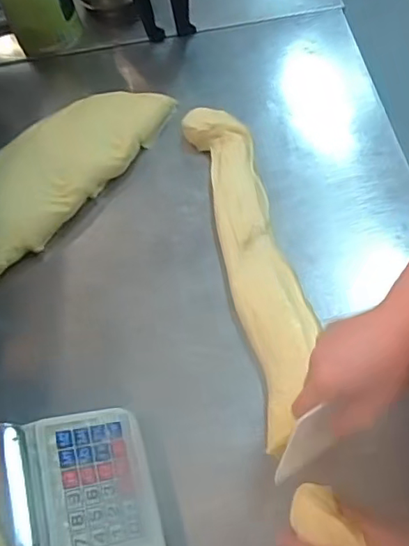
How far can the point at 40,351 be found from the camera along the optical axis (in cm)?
62.7

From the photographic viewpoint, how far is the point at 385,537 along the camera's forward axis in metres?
0.462

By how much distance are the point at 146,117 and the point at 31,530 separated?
1.667 feet

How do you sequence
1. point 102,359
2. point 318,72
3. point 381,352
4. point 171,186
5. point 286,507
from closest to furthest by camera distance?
point 381,352, point 286,507, point 102,359, point 171,186, point 318,72

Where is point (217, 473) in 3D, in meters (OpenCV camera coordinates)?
(0.014, 0.202, 0.551)

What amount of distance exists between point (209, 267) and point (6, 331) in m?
0.242

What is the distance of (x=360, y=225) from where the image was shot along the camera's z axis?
2.172 ft

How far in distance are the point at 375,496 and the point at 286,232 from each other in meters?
0.312

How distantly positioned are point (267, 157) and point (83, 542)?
0.486m

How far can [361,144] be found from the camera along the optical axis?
2.344ft

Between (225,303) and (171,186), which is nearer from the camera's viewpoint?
(225,303)

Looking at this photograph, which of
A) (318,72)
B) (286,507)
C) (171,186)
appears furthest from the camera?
(318,72)

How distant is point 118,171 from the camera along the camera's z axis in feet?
2.324

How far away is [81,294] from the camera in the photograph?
0.651 metres

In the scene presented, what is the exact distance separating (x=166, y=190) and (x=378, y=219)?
0.271 meters

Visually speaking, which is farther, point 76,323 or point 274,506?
point 76,323

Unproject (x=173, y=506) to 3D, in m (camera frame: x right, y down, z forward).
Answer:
(-0.029, 0.227, 0.535)

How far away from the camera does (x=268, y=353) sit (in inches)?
22.66

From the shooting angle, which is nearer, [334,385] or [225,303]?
[334,385]

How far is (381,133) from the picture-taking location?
71.3 centimetres

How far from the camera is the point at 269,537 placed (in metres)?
0.526

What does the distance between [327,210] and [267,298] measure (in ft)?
0.524

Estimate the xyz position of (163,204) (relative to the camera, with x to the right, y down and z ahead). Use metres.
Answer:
(-0.050, -0.086, 0.693)
